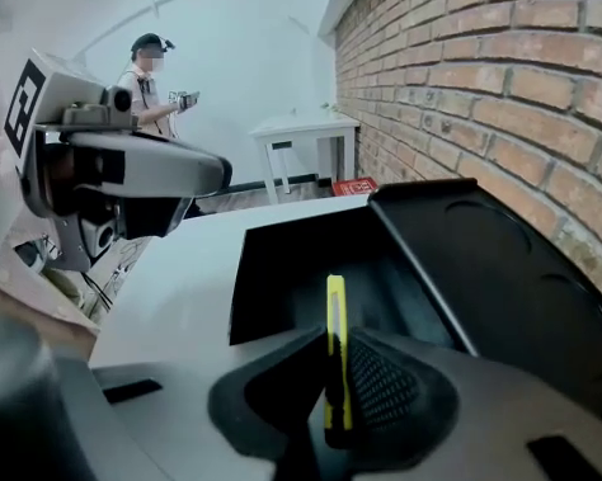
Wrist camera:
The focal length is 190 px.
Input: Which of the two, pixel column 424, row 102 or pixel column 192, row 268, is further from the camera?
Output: Pixel column 424, row 102 sits farther back.
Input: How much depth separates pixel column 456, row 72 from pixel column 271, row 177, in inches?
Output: 33.7 in behind.
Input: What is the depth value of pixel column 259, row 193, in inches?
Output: Approximately 78.4 in.
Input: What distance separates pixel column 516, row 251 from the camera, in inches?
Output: I'd estimate 3.4 in.
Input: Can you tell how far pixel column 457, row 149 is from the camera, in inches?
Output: It's about 11.3 in away.
